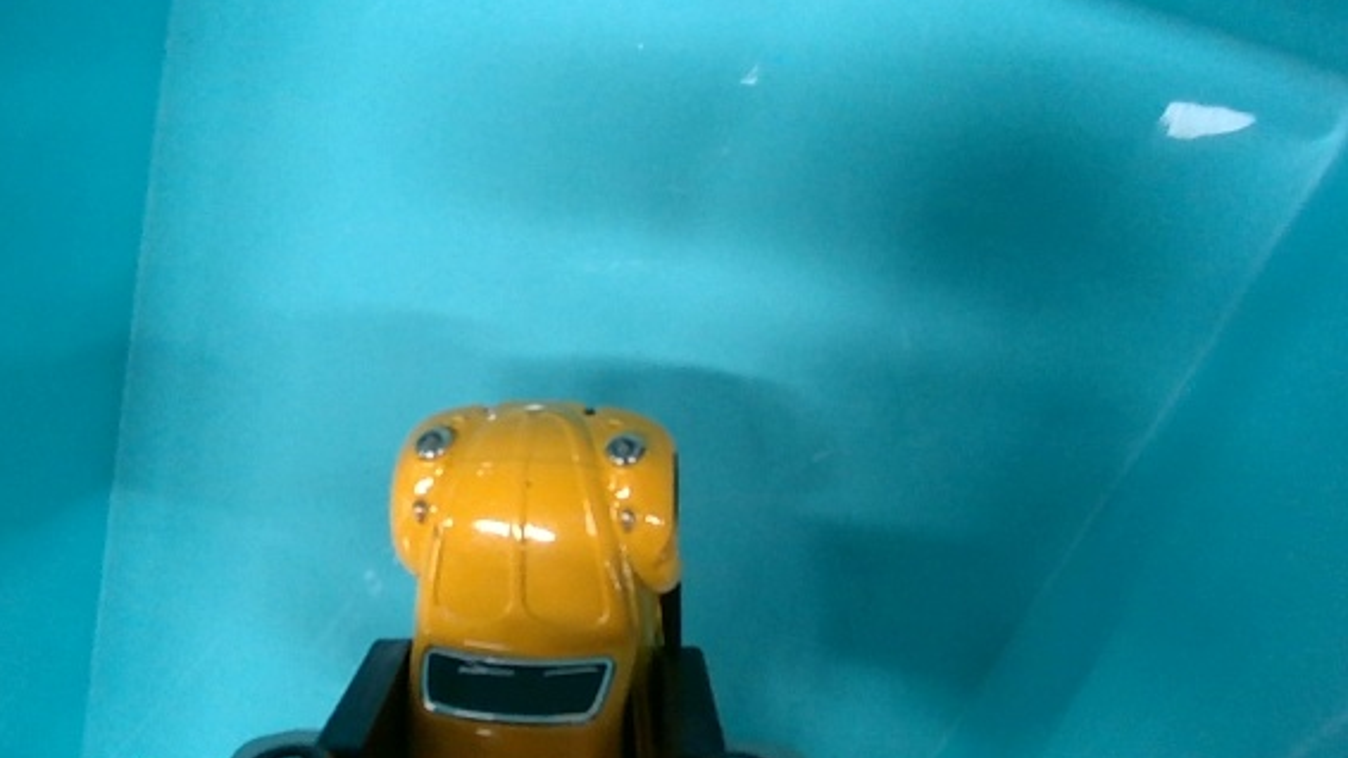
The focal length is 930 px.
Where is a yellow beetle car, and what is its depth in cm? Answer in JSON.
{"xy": [529, 511], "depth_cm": 13.8}
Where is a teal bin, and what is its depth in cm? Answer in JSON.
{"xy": [884, 144], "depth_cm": 17.8}
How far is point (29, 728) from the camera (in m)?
0.24
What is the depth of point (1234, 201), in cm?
16.9
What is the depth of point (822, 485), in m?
0.20
